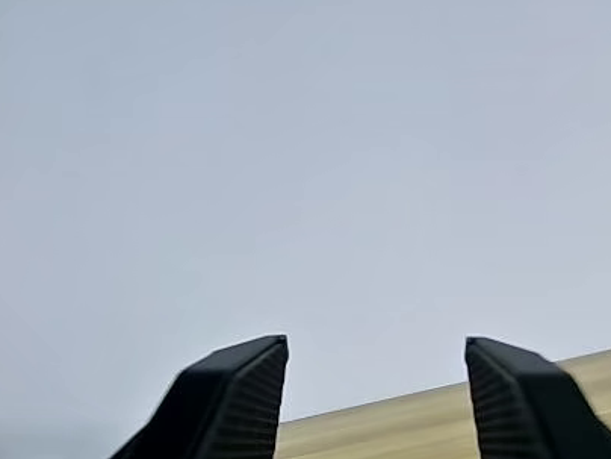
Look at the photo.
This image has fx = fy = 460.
Question: For the log: distance between the surface at (378,237) and the surface at (365,212)?
Answer: Approx. 0.042 m

Question: I want the one farther from the camera, the surface at (366,264) or the surface at (542,397).
Answer: The surface at (366,264)

Question: Is the surface at (378,237) less than 0.34 m away from where the picture was taken? (Y/N)
Answer: N

